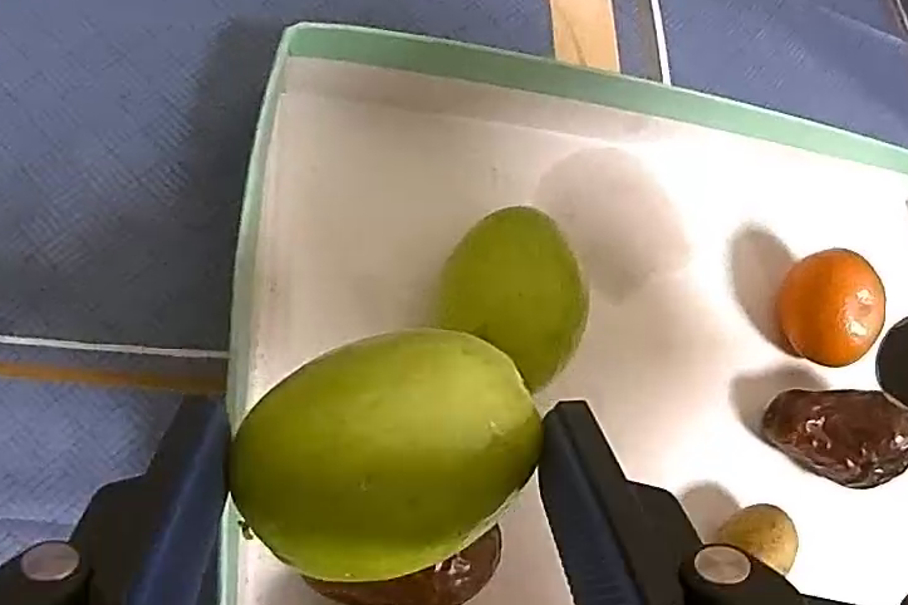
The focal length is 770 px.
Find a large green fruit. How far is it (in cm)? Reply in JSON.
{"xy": [387, 452], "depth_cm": 10.5}
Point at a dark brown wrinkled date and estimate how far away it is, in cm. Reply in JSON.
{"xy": [854, 439], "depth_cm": 19.8}
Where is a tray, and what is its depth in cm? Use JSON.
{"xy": [687, 202], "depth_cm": 24.5}
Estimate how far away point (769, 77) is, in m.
0.28
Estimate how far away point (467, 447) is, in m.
0.11
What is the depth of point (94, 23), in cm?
21.4
